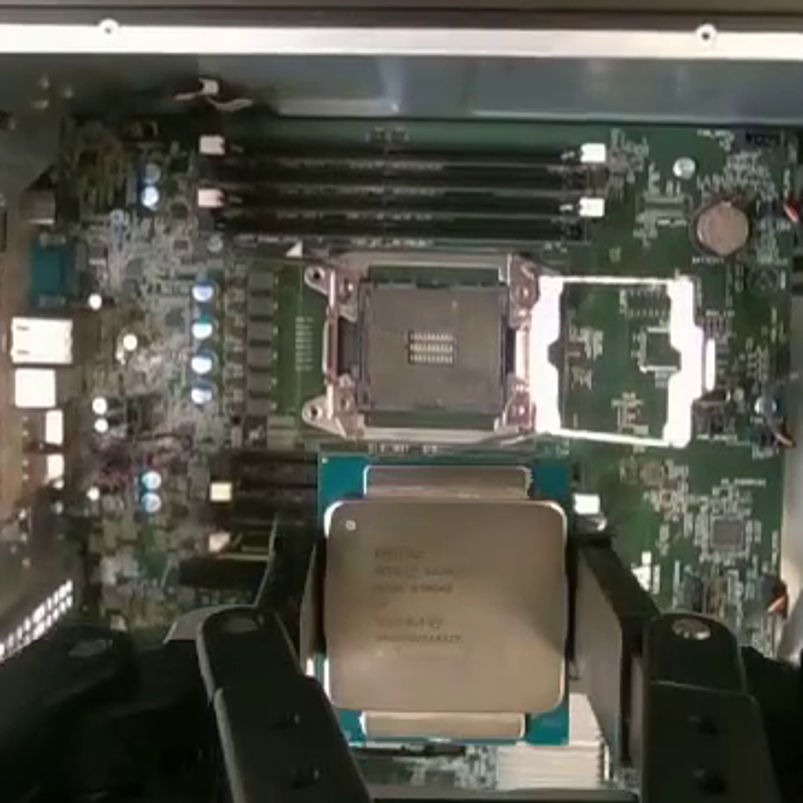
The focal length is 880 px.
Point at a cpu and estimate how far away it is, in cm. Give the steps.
Position in the image: (446, 614)
Opposite edges: (436, 738), (439, 463)
Span in the image = sqrt((439 - 436)^2 + (738 - 463)^2) = 275 px
Real span: about 4.9 cm
Distance = focal length * real span / span in the image = 880 * 4.9 / 275 = 15.7 cm
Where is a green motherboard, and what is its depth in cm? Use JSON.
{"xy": [155, 420], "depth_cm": 35.9}
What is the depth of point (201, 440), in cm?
35.9
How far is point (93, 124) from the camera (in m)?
0.358
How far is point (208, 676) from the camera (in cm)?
10.0
